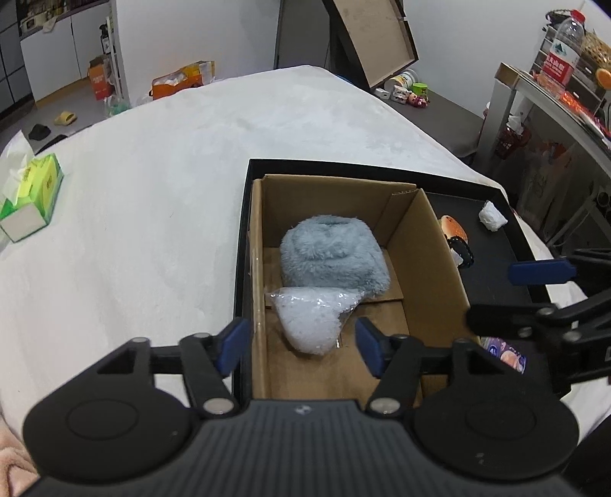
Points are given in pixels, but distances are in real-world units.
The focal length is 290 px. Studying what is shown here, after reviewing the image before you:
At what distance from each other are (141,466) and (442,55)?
3.846 ft

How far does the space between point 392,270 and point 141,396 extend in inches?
11.12

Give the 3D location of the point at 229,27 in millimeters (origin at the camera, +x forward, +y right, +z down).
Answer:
(1143, -393, -1232)

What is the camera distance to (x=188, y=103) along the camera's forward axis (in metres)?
0.509

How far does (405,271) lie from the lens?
0.281 m

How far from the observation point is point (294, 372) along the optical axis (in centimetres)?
23.0

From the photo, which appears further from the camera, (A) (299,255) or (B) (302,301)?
(A) (299,255)

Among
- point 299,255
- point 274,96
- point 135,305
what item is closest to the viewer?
point 299,255

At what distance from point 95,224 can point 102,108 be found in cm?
167.9

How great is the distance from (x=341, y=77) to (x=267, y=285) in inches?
26.71

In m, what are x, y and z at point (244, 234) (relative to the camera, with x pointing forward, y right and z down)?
(0.285, -0.059, -0.021)

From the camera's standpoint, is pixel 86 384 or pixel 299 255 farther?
pixel 299 255

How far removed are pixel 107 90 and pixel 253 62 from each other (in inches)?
41.77

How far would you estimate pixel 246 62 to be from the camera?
54.49 inches

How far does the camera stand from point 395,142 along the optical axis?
1.603ft

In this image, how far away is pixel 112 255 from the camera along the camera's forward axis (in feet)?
0.947

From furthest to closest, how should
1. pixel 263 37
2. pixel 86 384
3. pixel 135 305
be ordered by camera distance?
pixel 263 37
pixel 135 305
pixel 86 384

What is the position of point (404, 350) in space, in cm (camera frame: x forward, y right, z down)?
(8.9, 3.5, 3.3)

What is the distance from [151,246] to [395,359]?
0.305 metres

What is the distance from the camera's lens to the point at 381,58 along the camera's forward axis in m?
0.685

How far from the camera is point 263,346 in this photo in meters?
0.155

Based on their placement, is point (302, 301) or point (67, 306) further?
point (67, 306)

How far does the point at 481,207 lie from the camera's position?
410mm
